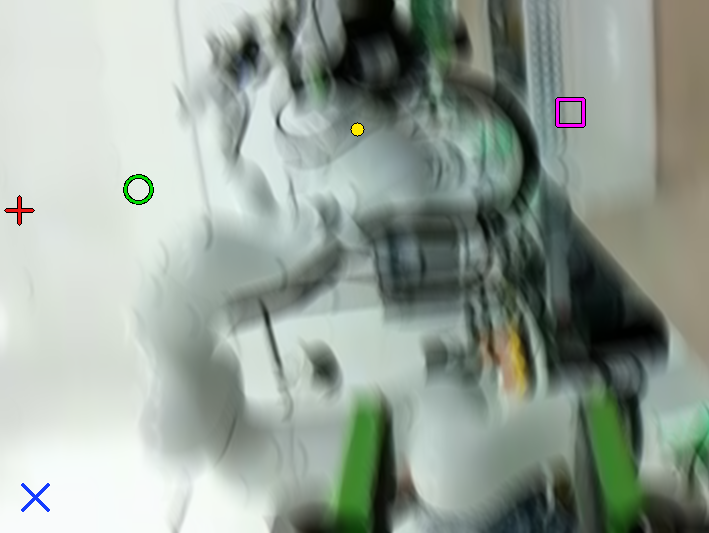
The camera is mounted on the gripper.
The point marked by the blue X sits 3.83 m from the camera.
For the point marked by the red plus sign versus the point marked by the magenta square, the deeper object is the point marked by the red plus sign.
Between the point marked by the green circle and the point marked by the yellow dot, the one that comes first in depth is the point marked by the yellow dot.
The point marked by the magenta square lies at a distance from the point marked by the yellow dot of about 0.23 m.
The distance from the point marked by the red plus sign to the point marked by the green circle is 0.87 m.
